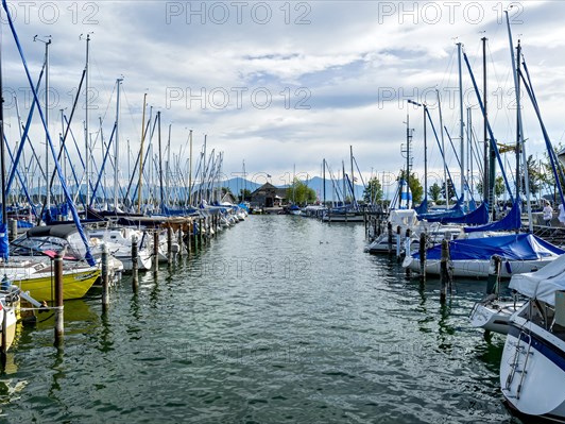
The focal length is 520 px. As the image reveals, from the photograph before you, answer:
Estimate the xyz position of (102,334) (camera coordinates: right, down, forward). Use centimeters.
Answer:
(-577, 391, 1650)

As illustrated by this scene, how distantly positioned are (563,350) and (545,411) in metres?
1.10

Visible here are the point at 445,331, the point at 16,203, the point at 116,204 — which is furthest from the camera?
the point at 16,203

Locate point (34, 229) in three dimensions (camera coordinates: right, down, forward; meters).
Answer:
(-11.35, 0.78, 23.51)

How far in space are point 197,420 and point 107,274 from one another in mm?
10489

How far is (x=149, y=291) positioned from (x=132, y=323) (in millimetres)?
6008

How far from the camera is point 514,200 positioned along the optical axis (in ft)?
88.7

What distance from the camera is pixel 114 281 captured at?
23.7 m

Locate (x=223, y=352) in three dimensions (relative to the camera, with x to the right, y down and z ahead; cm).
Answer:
(-169, 401, 1481)

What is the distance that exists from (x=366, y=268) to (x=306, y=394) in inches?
834

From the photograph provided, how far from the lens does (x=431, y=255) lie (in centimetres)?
2789

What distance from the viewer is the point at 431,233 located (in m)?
33.3

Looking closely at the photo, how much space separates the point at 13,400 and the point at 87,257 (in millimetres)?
10043

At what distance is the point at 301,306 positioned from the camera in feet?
68.7

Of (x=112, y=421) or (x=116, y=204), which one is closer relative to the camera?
(x=112, y=421)

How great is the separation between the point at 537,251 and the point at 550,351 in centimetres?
1740

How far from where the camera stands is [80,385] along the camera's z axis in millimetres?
12228

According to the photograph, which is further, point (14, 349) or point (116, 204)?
point (116, 204)

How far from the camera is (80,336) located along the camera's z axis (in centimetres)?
1614

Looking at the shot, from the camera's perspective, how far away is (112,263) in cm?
2313

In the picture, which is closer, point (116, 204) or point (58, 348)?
point (58, 348)

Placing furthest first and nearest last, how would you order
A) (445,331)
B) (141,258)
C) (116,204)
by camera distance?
(116,204) → (141,258) → (445,331)

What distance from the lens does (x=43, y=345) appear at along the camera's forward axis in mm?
14942
